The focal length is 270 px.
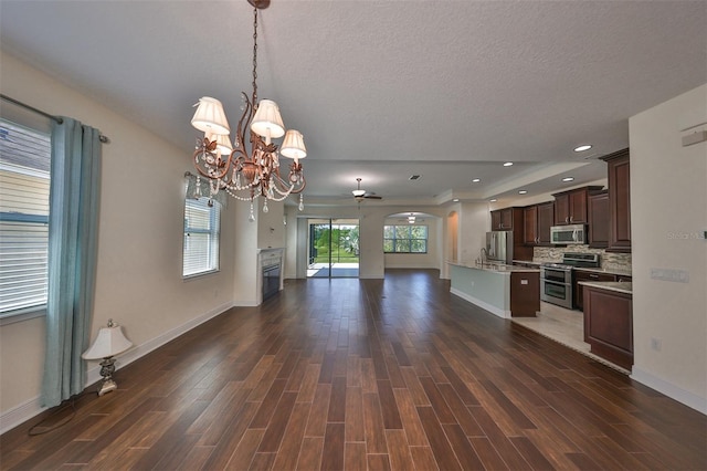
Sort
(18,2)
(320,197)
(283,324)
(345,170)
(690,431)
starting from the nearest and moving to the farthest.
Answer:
(18,2), (690,431), (283,324), (345,170), (320,197)

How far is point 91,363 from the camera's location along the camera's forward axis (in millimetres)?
2551

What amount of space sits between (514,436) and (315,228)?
9526 mm

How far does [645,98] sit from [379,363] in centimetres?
358

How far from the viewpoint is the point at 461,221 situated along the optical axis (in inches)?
331

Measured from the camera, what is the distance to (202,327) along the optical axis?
4.11 metres

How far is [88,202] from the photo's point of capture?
232 centimetres

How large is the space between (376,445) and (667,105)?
12.5 feet

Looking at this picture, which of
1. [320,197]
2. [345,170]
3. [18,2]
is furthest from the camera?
[320,197]

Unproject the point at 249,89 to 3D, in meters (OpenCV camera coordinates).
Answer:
(-0.90, -1.26, 2.28)

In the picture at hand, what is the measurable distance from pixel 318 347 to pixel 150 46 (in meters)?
3.29

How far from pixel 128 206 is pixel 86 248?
2.38ft

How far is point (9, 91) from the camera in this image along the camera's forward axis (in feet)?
6.28

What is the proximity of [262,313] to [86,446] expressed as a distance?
3209 mm

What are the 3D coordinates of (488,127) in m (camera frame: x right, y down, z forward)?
(1.52, -1.21, 2.98)

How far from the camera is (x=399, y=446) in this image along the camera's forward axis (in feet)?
5.82

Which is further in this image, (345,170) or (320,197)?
(320,197)

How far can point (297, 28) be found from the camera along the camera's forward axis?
1632 millimetres

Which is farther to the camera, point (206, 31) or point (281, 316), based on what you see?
point (281, 316)

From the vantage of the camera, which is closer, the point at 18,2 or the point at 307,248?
the point at 18,2

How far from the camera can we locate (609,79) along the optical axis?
6.88 feet

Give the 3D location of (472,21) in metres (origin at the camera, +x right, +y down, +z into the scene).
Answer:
(0.70, -1.26, 1.56)

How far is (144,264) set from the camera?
312cm
